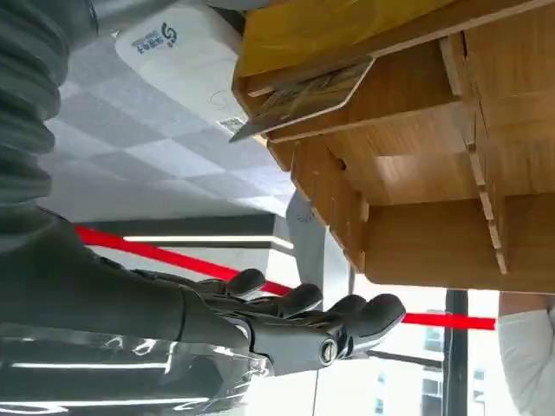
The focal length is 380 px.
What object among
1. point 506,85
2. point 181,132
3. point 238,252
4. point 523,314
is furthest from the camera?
point 238,252

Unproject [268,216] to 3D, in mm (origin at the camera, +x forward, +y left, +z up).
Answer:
(3686, 80, -81)

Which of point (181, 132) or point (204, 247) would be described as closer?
point (181, 132)

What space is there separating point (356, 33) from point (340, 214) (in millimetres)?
136

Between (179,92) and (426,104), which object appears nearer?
(426,104)

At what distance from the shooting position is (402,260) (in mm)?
263

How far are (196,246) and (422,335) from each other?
2.405 m

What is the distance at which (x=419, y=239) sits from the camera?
26.0 cm

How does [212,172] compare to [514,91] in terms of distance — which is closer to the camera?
[514,91]

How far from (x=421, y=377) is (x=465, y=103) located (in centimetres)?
400.9

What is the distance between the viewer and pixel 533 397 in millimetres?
786

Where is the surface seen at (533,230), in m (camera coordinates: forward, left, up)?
(0.216, -0.156, -0.013)

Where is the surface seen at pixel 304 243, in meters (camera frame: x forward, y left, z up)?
(1.462, -0.109, -0.141)

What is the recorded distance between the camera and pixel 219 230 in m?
3.726

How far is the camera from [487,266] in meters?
0.226

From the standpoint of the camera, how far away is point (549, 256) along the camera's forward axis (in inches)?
8.14

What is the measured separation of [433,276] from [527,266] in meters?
0.057

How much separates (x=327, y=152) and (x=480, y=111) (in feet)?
0.336

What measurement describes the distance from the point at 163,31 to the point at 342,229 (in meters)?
0.167

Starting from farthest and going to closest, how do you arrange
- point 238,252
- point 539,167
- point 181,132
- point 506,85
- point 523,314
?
point 238,252, point 181,132, point 523,314, point 539,167, point 506,85

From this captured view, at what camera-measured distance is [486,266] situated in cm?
22.6

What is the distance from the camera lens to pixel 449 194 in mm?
251

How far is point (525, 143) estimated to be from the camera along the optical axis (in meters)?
0.195
